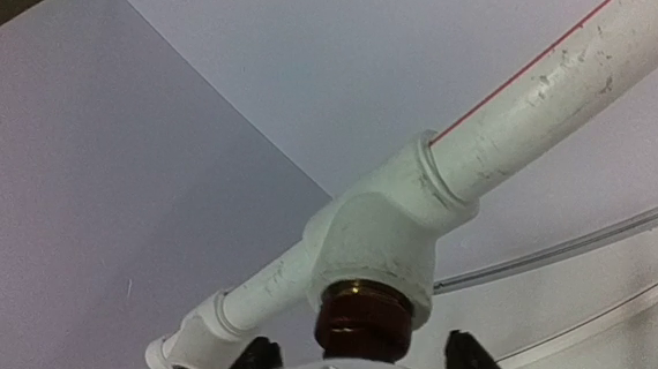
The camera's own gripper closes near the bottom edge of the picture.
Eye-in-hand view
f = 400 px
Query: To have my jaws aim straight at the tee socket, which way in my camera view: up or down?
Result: Up, in its own frame.
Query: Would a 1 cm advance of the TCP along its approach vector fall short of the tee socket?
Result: Yep.
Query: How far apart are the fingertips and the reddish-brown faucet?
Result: The fingertips are 1.1 cm from the reddish-brown faucet.
